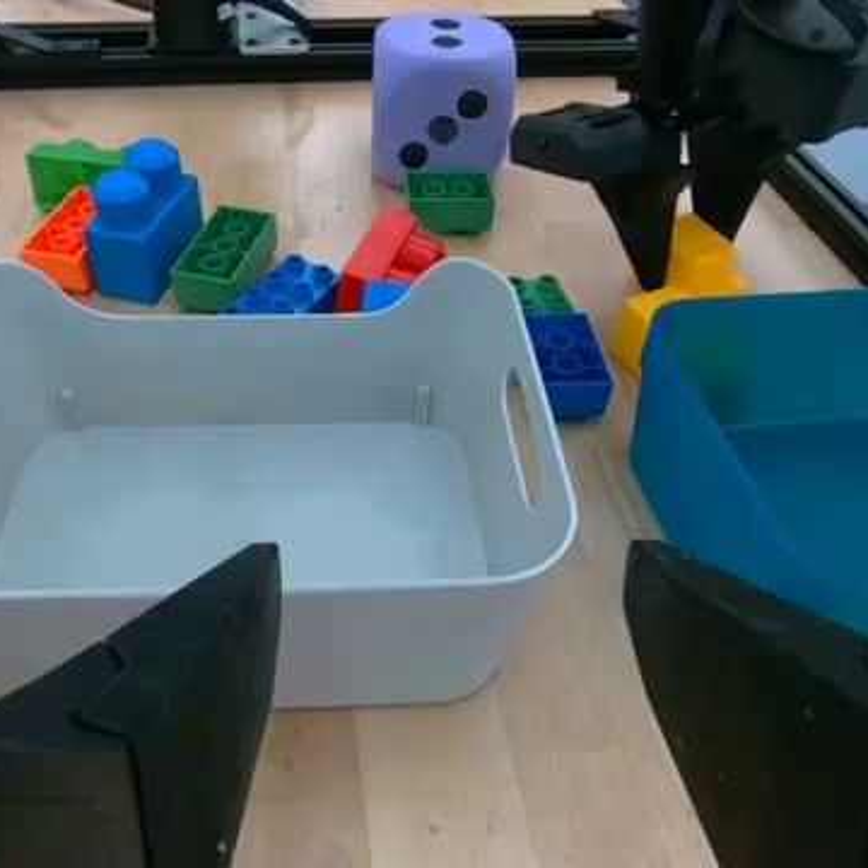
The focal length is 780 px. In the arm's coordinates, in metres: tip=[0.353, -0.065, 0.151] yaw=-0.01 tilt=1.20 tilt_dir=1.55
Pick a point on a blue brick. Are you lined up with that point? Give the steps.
Blue brick: pixel (143, 227)
Going straight down, the gripper lands: below the image
Error right in the image ≈ -0.119 m
Error up in the image ≈ 0.269 m
Image right, in the arm's axes = (cos(yaw), sin(yaw)) = (cos(-0.01), sin(-0.01)) = (1.000, -0.010)
Image up, in the arm's axes = (-sin(yaw), cos(yaw)) = (0.010, 1.000)
Move = error right × image right + error up × image up = -0.119 × (1.000, -0.010) + 0.269 × (0.010, 1.000) = (-0.116, 0.270) m
Goal = tip + move = (0.353, -0.065) + (-0.116, 0.270) = (0.237, 0.205) m
Distance to move = √((-0.116)² + 0.270²) = 0.294 m
Lined up (within 0.02 m)? 0.294 ≥ 0.02, so no
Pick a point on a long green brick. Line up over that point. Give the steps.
Long green brick: pixel (68, 165)
Going straight down, the gripper lands: below the image
Error right in the image ≈ -0.176 m
Error up in the image ≈ 0.341 m
Image right, in the arm's axes = (cos(yaw), sin(yaw)) = (cos(-0.01), sin(-0.01)) = (1.000, -0.010)
Image up, in the arm's axes = (-sin(yaw), cos(yaw)) = (0.010, 1.000)
Move = error right × image right + error up × image up = -0.176 × (1.000, -0.010) + 0.341 × (0.010, 1.000) = (-0.173, 0.343) m
Goal = tip + move = (0.353, -0.065) + (-0.173, 0.343) = (0.180, 0.278) m
Distance to move = √((-0.173)² + 0.343²) = 0.384 m
Already lined up (within 0.02 m)? 0.384 ≥ 0.02, so no
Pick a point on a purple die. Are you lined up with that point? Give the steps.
Purple die: pixel (444, 56)
Going straight down, the gripper lands: below the image
Error right in the image ≈ 0.025 m
Error up in the image ≈ 0.379 m
Image right, in the arm's axes = (cos(yaw), sin(yaw)) = (cos(-0.01), sin(-0.01)) = (1.000, -0.010)
Image up, in the arm's axes = (-sin(yaw), cos(yaw)) = (0.010, 1.000)
Move = error right × image right + error up × image up = 0.025 × (1.000, -0.010) + 0.379 × (0.010, 1.000) = (0.029, 0.379) m
Goal = tip + move = (0.353, -0.065) + (0.029, 0.379) = (0.382, 0.314) m
Distance to move = √(0.029² + 0.379²) = 0.380 m
Lined up (within 0.02 m)? 0.380 ≥ 0.02, so no
